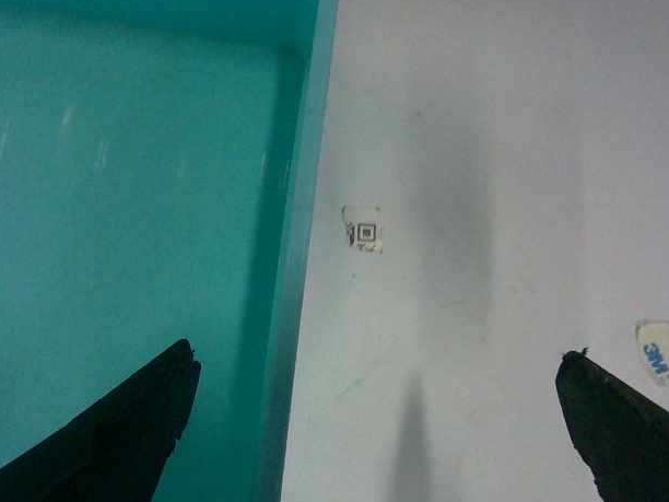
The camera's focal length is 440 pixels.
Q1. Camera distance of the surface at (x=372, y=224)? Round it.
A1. I'd estimate 0.19m.

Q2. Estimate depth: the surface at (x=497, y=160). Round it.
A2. The depth is 0.20m.

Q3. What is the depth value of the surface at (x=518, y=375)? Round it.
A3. Looks like 0.18m.

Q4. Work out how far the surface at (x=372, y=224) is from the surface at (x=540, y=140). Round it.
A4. About 0.09m, straight-line.

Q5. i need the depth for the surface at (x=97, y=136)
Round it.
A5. Maybe 0.19m.

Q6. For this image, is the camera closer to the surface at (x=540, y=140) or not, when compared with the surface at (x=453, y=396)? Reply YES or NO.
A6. NO

